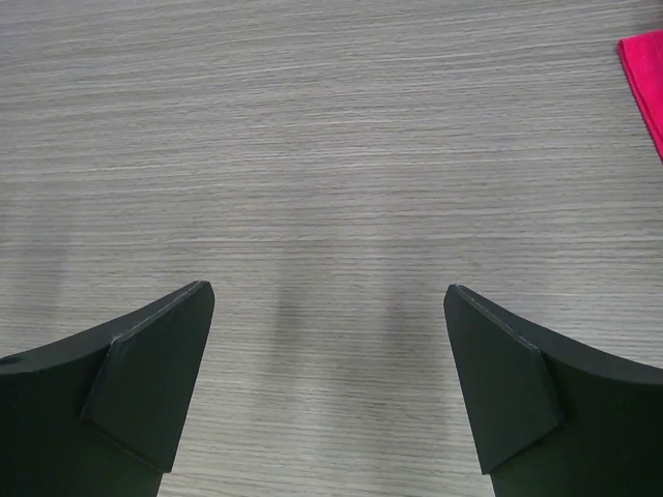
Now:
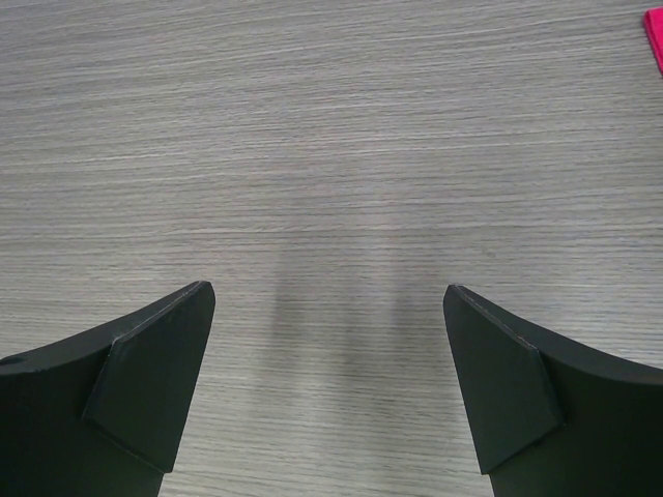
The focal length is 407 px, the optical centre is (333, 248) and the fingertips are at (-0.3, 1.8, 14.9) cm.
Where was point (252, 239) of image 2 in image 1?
[249, 248]
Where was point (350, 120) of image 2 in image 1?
[344, 136]
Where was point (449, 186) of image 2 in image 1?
[437, 200]
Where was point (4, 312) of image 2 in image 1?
[4, 317]
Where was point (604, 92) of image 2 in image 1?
[582, 113]
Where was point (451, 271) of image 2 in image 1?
[439, 280]
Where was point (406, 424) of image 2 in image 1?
[396, 426]
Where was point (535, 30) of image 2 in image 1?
[518, 54]
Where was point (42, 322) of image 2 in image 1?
[42, 327]
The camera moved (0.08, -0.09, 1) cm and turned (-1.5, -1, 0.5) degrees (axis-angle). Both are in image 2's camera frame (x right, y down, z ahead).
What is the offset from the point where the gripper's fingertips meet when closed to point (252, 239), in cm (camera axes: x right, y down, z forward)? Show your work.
Match in image 1: (249, 248)
Lens distortion: small
With the camera's turn undone = (249, 248) rotated by (1.5, 1, -0.5) degrees = (256, 238)
Parallax in x = 256 - 252 = 4 px, too small to triangulate
Depth by eye ≈ 23.5 cm
Right of the camera = (x - centre x) · depth / focal length = (252 - 333) · 23.5 / 407 = -4.7 cm
Down from the camera = (y - centre y) · depth / focal length = (239 - 248) · 23.5 / 407 = -0.5 cm
Offset = (right, down, depth) - fingertips = (-4.7, -0.5, 23.5) - (-0.3, 1.8, 14.9) = (-4.4, -2.3, 8.6) cm
Would closing now pinch that exact spot? no
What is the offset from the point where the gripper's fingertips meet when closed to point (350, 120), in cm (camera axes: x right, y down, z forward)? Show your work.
Match in image 1: (344, 136)
Lens distortion: small
With the camera's turn undone = (344, 136) rotated by (1.5, 1, -0.5) degrees = (350, 124)
Parallax in y = 124 - 120 = 4 px, too small to triangulate
Depth by eye ≈ 24.0 cm
Right of the camera = (x - centre x) · depth / focal length = (350 - 333) · 24.0 / 407 = 1.0 cm
Down from the camera = (y - centre y) · depth / focal length = (120 - 248) · 24.0 / 407 = -7.5 cm
Offset = (right, down, depth) - fingertips = (1.0, -7.5, 24.0) - (-0.3, 1.8, 14.9) = (1.3, -9.3, 9.1) cm
Would closing now pinch that exact spot? no
